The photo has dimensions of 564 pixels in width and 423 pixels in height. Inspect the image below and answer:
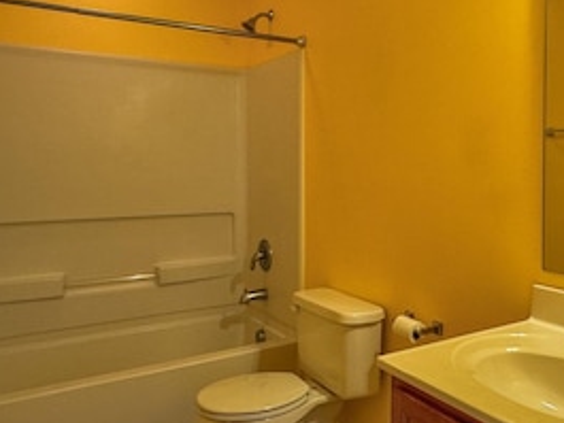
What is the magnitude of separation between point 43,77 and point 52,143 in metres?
0.33

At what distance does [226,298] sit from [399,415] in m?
2.20

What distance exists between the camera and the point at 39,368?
299cm

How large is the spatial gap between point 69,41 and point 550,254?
103 inches

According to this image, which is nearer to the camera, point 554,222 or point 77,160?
point 554,222

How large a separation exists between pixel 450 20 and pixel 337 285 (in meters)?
1.24

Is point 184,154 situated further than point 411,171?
Yes

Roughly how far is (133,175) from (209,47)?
0.86 meters

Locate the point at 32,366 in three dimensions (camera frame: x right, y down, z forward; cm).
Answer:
(-115, 74, 298)

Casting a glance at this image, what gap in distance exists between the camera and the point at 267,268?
121 inches

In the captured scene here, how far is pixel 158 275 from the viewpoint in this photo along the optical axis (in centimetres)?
324

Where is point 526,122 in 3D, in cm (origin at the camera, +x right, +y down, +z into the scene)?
(73, -26, 147)

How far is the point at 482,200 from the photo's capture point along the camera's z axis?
164 cm

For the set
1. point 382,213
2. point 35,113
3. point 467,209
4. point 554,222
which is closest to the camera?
point 554,222

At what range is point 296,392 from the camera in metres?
2.14

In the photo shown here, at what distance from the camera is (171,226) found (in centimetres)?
327

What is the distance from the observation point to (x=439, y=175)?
1.80 meters

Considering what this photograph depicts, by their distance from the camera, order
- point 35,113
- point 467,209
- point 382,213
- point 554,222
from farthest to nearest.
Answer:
point 35,113
point 382,213
point 467,209
point 554,222

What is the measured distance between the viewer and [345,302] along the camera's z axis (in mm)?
2235

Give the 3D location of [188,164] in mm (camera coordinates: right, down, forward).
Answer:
(-484, -279, 3244)

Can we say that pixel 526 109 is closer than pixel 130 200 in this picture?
Yes

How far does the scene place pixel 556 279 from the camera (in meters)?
1.42

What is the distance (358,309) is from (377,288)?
0.37 feet
